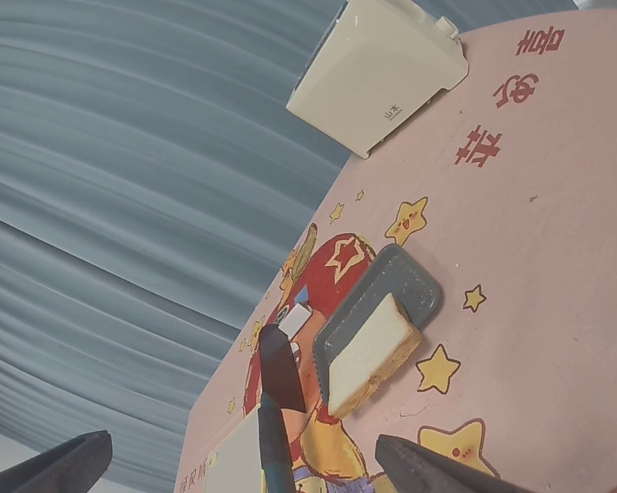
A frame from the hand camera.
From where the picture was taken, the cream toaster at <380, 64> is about 33.4 cm away.
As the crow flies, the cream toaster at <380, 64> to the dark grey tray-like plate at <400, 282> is 26.9 cm.
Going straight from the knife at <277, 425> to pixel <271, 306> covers 35.4 cm.
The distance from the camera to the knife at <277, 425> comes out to 22.8 cm.
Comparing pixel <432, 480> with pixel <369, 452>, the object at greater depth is pixel <369, 452>.
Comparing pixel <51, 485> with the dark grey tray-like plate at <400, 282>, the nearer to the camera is pixel <51, 485>.
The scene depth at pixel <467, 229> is 22.9 cm.
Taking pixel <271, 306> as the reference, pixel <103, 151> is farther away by 29.5 cm.
